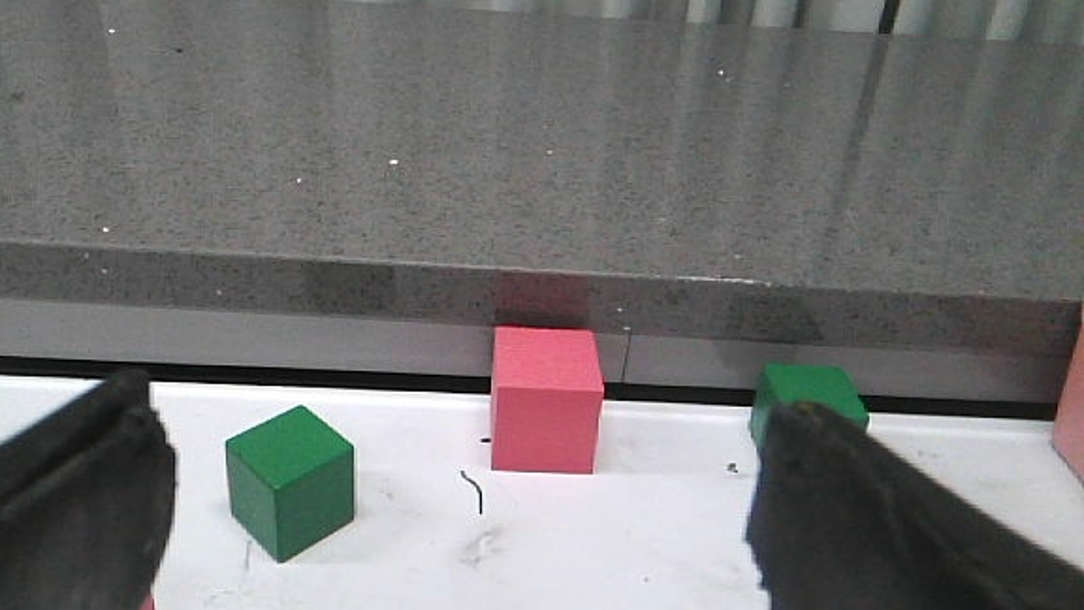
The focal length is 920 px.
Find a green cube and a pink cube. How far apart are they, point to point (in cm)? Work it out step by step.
Green cube: at (290, 469), depth ≈ 45.4 cm
Pink cube: at (546, 385), depth ≈ 50.8 cm
Gap in the image plane ≈ 13.3 cm
Depth gap = 50.8 − 45.4 = 5.4 cm
Total distance = √(gap in the image plane² + depth gap²) = √(13.3² + 5.4²) = 14.4 cm
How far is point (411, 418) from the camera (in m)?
0.569
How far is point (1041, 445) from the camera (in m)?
0.580
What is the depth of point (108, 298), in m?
0.566
